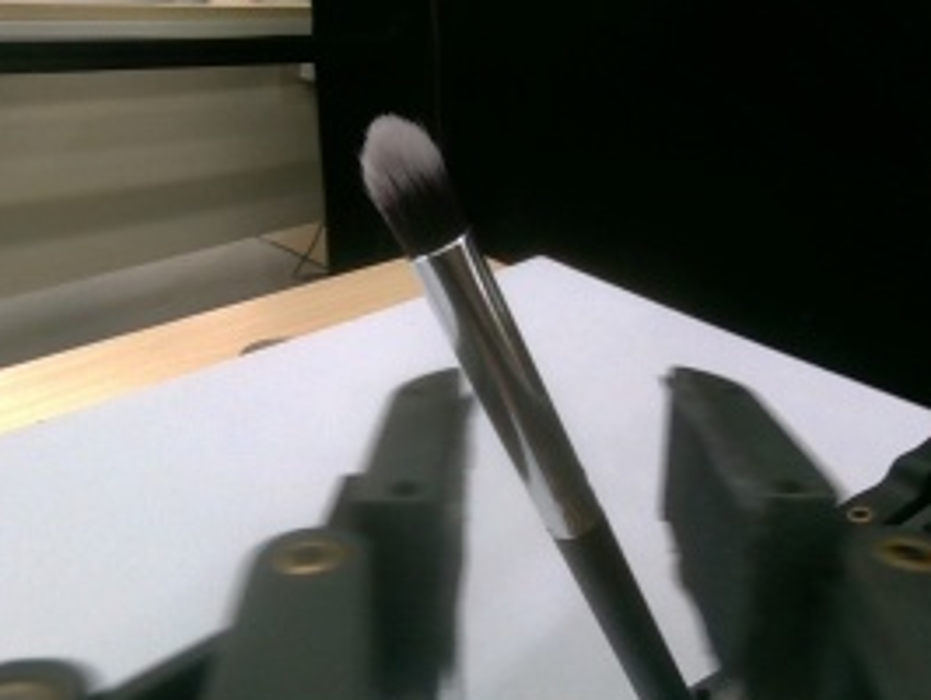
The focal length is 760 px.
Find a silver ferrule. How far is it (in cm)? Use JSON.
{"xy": [453, 271], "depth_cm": 8.1}
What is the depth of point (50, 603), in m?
0.283
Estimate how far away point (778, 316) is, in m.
1.052
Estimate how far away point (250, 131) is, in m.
1.652
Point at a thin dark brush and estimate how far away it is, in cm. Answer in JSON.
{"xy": [407, 183], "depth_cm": 7.7}
